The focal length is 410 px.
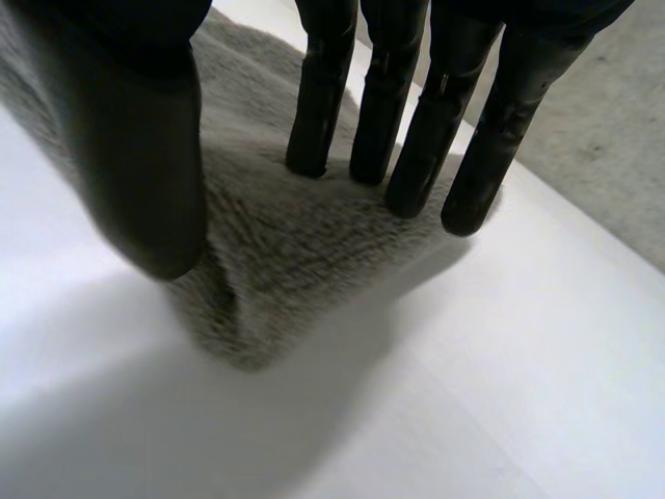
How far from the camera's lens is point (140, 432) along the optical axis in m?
0.10

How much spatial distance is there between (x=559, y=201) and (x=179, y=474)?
23.95 inches

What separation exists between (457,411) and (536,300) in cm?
14.6

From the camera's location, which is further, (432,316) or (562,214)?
(562,214)

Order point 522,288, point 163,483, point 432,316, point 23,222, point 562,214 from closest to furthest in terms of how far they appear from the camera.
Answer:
1. point 163,483
2. point 23,222
3. point 432,316
4. point 522,288
5. point 562,214

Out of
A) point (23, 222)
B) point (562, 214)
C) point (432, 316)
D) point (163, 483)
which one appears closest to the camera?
point (163, 483)

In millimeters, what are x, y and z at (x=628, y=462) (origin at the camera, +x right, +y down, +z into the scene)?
(143, 103, 194)

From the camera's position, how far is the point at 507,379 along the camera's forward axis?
19.4 cm

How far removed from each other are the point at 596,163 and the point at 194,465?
65.5cm

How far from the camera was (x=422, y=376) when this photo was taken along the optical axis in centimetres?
16.8

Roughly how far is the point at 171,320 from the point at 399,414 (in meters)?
0.09

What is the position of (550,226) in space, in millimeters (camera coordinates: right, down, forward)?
(241, -22, 444)

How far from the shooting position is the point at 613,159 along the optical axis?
565 mm

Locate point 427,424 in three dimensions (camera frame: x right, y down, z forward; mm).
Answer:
(37, 66, 151)

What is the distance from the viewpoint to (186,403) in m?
0.12

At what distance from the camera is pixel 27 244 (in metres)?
0.13

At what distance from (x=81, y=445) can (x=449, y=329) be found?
0.518 ft

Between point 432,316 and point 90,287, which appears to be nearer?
point 90,287

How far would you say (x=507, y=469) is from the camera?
15.7 centimetres

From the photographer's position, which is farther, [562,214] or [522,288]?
[562,214]

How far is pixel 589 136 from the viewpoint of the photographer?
0.58 meters

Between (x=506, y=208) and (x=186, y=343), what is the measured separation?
1.220 ft

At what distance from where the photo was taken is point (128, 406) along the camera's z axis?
0.360 ft
